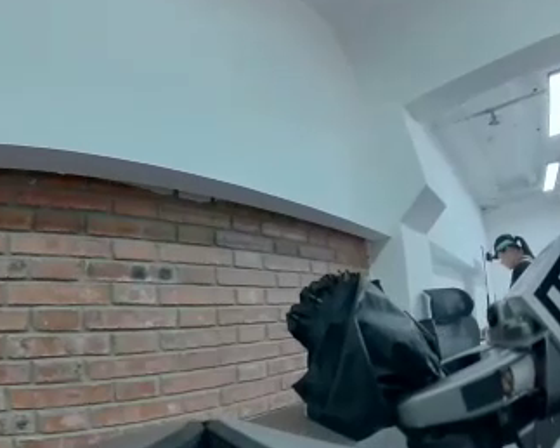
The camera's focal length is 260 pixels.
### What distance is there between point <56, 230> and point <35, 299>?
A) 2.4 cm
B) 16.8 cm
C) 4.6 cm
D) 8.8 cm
B)

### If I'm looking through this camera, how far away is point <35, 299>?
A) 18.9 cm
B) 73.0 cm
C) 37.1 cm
C)

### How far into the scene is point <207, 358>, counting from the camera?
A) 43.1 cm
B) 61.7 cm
B)

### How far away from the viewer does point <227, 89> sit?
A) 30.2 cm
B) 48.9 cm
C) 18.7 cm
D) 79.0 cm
D)

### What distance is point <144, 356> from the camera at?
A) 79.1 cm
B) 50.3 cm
B)

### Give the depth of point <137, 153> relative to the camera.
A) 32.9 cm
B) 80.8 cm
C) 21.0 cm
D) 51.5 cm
D)

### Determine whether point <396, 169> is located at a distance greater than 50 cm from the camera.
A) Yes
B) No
A)

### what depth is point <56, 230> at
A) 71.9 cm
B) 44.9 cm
B)

